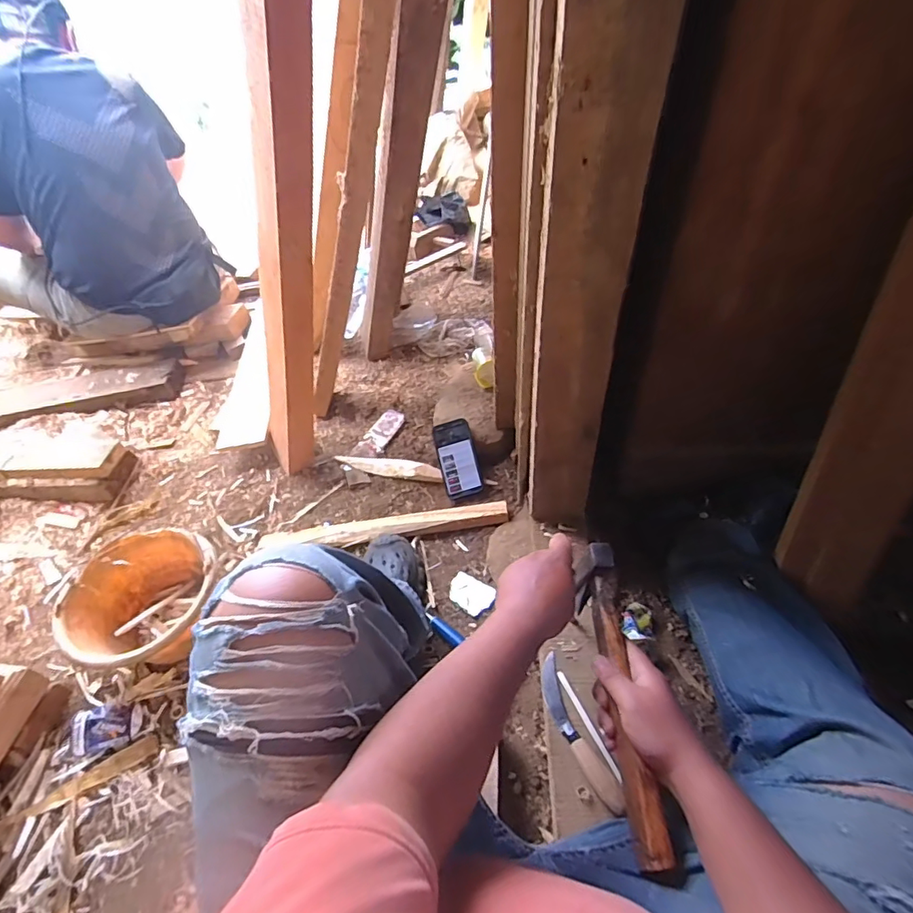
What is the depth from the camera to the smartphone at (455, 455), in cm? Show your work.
Opposite edges: (448, 422), (467, 497)
True size parallel to the image plane ~ 16.7 cm
Size in pixels = sqrt((467 - 448)**2 + (497 - 422)**2) = 77 px
Focal length ~ 510 px
Distance = focal length * true size / size in pixels = 510 * 16.7 / 77 = 110.6 cm
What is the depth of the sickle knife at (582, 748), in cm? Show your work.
Opposite edges: (542, 666), (625, 814)
True size parallel to the image plane ~ 22.8 cm
Size in pixels = sqrt((625 - 542)**2 + (814 - 666)**2) = 170 px
Distance = focal length * true size / size in pixels = 510 * 22.8 / 170 = 68.4 cm
